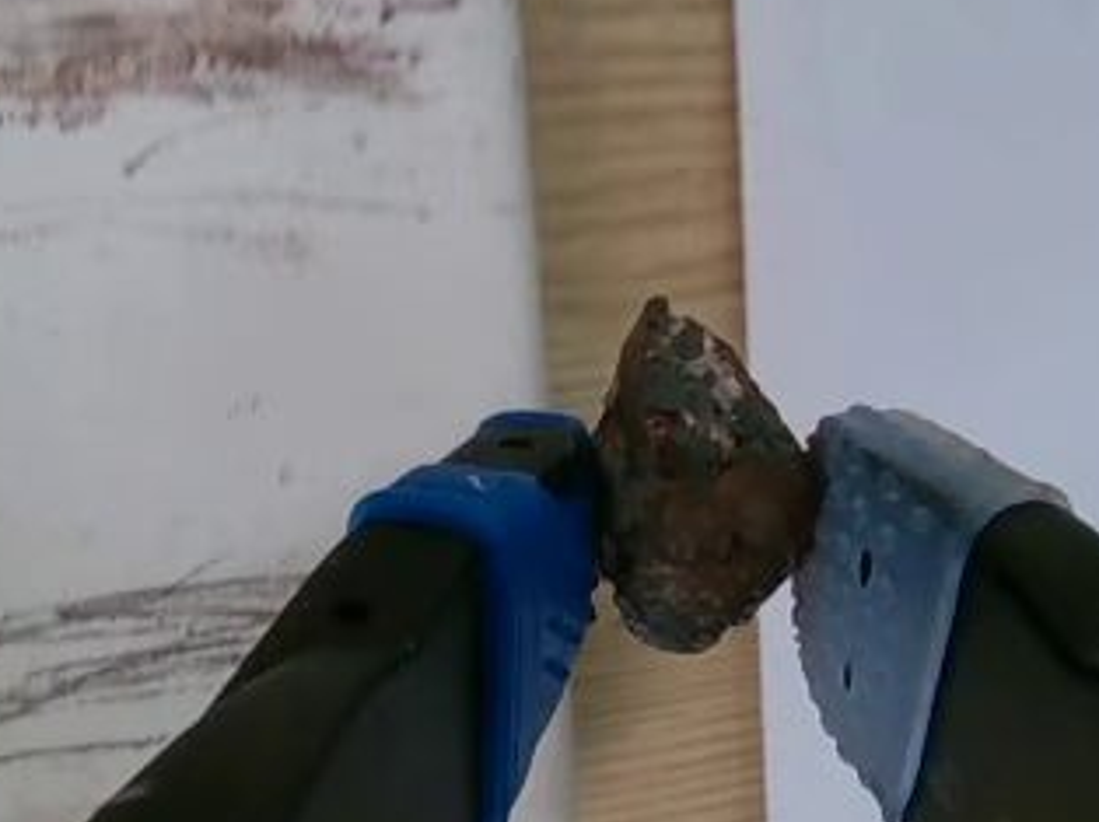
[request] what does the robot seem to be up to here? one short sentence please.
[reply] it seems to be holding a rock to rub it on a white surface, maybe for a streak test.
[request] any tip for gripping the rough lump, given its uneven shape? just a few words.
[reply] grip firmly across its widest part
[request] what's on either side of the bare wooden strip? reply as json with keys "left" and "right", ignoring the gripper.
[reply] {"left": "white surface with dark and reddish marks", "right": "clean white surface"}
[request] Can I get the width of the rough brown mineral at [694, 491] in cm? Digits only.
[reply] 2.0
